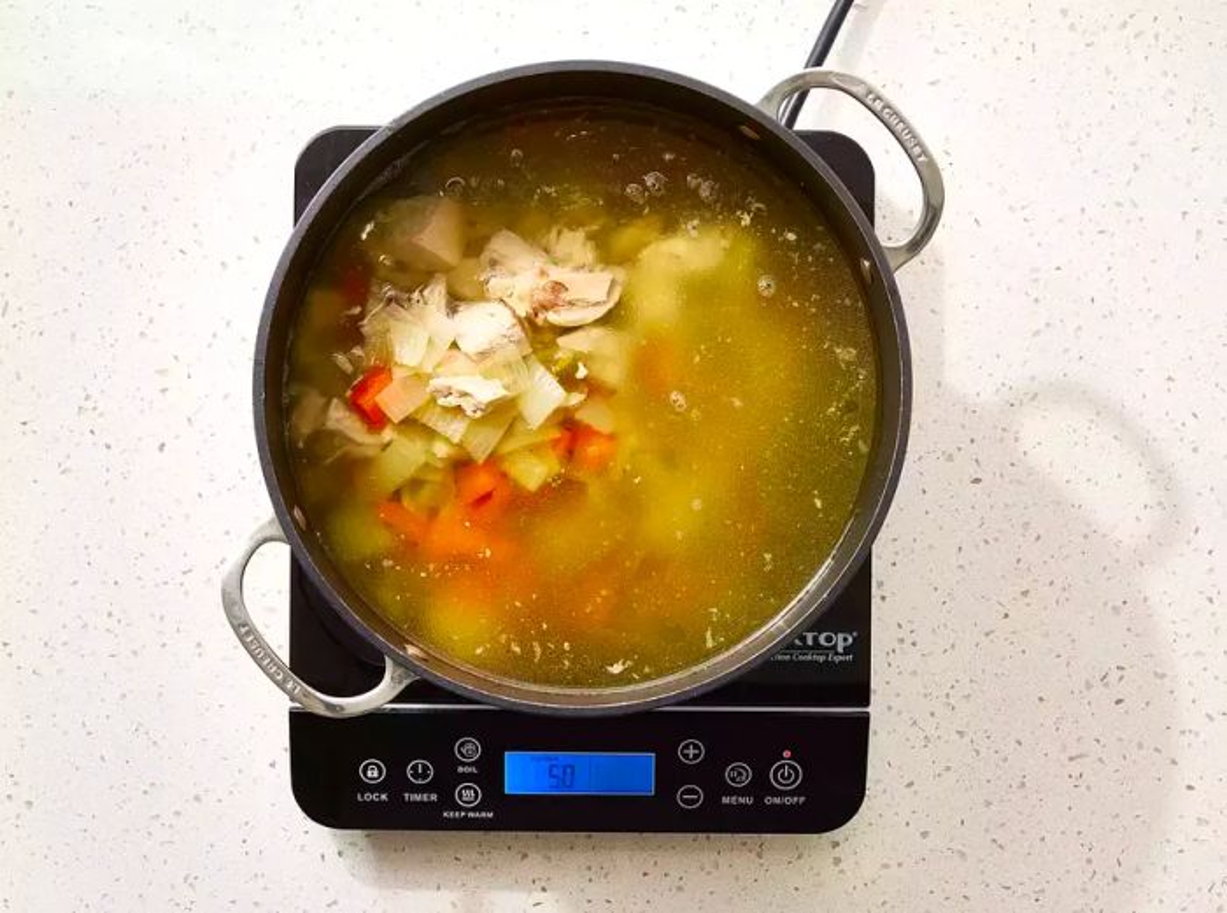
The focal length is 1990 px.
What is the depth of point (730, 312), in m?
0.92
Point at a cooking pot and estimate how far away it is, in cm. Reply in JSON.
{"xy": [547, 93], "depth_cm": 90.6}
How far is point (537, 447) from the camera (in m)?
0.92
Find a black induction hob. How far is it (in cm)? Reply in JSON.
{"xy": [589, 763], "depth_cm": 96.9}
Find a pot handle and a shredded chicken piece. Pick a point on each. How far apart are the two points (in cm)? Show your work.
Pot handle: at (900, 135), depth ≈ 87.0 cm
Shredded chicken piece: at (546, 283), depth ≈ 91.5 cm
Difference across the image ≈ 16.8 cm
Depth difference = 91.5 - 87.0 = 4.5 cm
Distance = sqrt(difference across the image^2 + depth difference^2) = sqrt(16.8^2 + 4.5^2) = 17.4 cm
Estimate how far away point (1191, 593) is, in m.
1.01
